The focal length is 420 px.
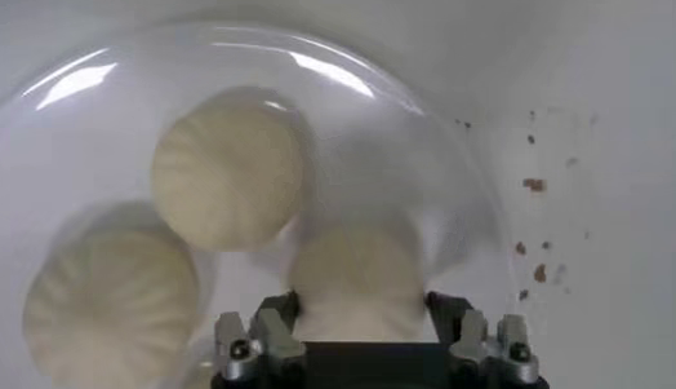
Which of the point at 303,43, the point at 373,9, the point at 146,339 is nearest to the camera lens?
the point at 146,339

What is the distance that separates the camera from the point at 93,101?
0.742ft

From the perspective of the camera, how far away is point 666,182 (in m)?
0.270

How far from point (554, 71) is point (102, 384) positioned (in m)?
0.314

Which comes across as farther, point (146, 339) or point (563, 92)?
point (563, 92)

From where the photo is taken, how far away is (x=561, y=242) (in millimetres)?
261

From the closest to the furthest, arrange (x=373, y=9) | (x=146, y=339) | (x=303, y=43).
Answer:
(x=146, y=339)
(x=303, y=43)
(x=373, y=9)

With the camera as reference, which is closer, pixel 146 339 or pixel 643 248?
pixel 146 339

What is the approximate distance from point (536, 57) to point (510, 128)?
0.166 ft

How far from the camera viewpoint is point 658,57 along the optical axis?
10.92 inches

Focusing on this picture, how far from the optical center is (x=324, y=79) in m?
0.241

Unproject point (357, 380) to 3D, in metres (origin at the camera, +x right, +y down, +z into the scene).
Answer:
(0.007, 0.063, 0.142)

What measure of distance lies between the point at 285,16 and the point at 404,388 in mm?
216

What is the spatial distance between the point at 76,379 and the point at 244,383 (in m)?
0.116

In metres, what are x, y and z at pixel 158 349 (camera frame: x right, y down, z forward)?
(-0.090, 0.078, 0.211)

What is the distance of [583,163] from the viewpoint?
267 mm

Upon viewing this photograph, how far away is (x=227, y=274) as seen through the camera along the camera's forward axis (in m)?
0.248

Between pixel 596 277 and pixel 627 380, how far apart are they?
6.7 cm

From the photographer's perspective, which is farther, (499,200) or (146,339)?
(499,200)

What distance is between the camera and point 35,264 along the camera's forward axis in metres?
0.227

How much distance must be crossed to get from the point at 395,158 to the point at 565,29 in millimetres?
147

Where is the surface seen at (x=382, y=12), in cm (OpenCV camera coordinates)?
(2.8, -11.3, 26.3)

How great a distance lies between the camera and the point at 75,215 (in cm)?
23.0
